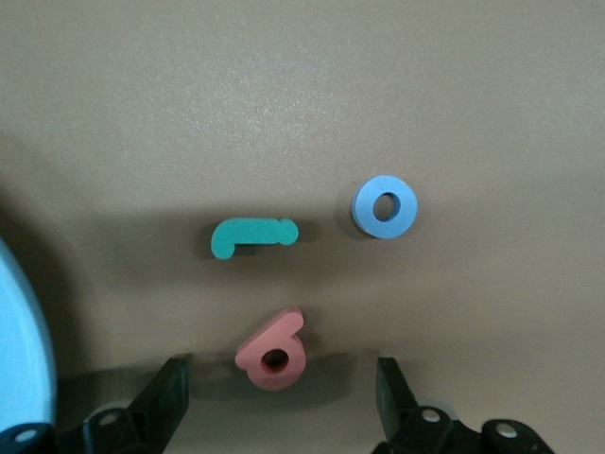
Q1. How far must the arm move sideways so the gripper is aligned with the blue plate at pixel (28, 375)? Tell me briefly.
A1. About 8.4 cm left.

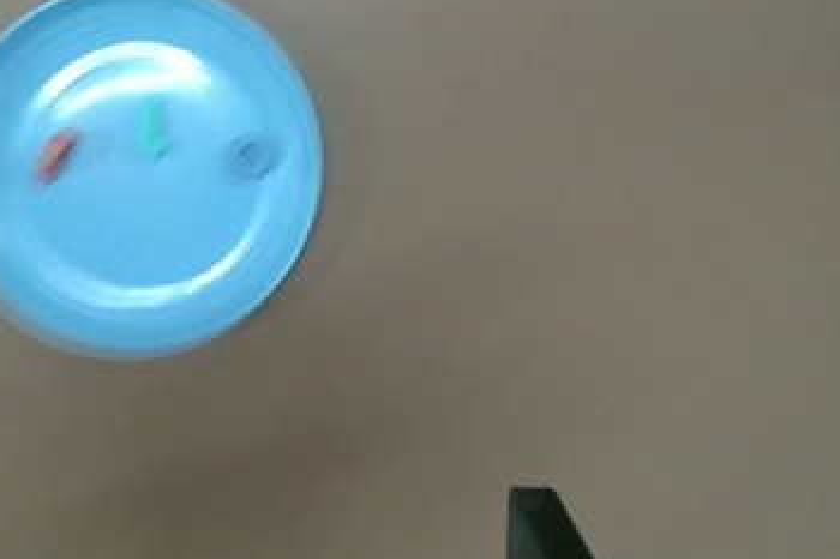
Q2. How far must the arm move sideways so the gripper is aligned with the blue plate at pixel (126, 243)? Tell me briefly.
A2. About 8.4 cm left.

